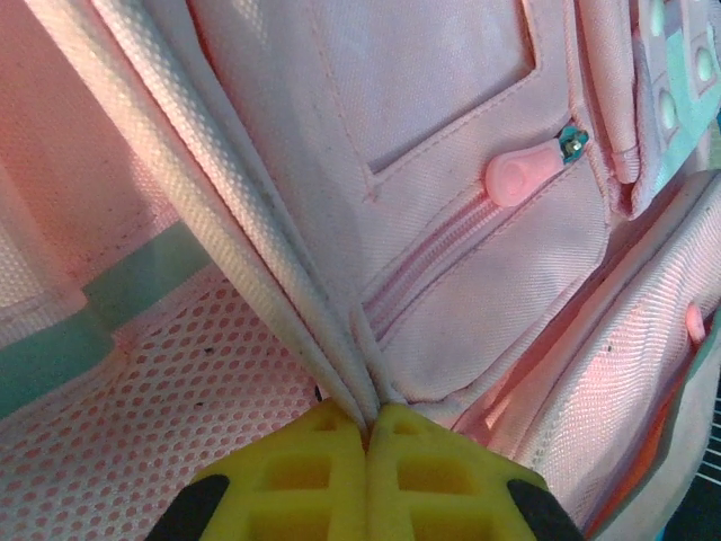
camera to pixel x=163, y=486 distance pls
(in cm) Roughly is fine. 9cm
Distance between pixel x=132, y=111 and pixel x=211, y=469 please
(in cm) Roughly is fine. 5cm
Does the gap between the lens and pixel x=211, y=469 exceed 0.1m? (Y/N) N
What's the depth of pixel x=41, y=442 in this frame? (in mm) 78mm
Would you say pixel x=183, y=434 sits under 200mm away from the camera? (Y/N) Y
